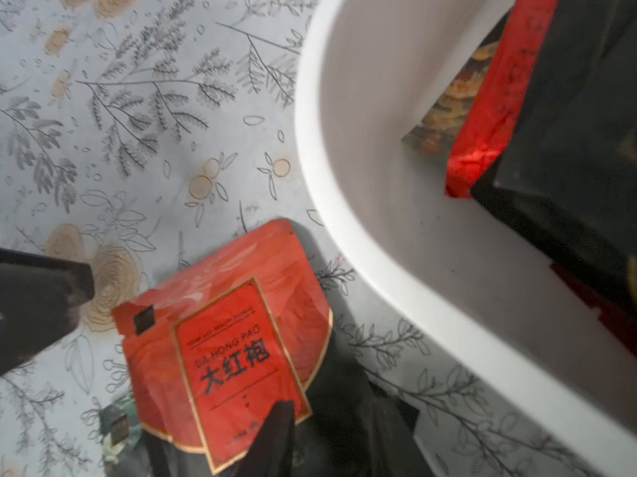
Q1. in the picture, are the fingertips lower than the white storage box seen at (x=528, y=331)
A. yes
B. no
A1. A.

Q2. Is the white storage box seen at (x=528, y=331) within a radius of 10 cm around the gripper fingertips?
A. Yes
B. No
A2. A.

